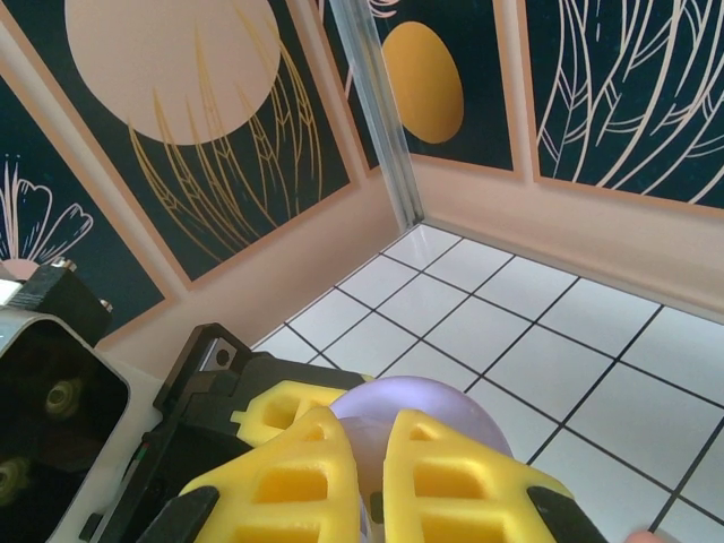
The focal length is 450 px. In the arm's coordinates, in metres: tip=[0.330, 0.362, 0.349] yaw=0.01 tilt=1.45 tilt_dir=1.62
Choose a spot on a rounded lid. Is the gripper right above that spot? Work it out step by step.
Rounded lid: at (447, 407)
Where the gripper would land: below the image
Error right in the image ≈ 0.017 m
Error up in the image ≈ 0.008 m
Image right, in the arm's axes = (cos(yaw), sin(yaw)) = (cos(0.01), sin(0.01)) = (1.000, 0.010)
Image up, in the arm's axes = (-sin(yaw), cos(yaw)) = (-0.010, 1.000)
Move = error right * image right + error up * image up = 0.017 * (1.000, 0.010) + 0.008 * (-0.010, 1.000) = (0.017, 0.008) m
New position = tip + move = (0.330, 0.362) + (0.017, 0.008) = (0.347, 0.370) m
Length of the move = sqrt(0.017^2 + 0.008^2) = 0.019 m
Lined up (within 0.02 m)? 0.019 < 0.02, so yes
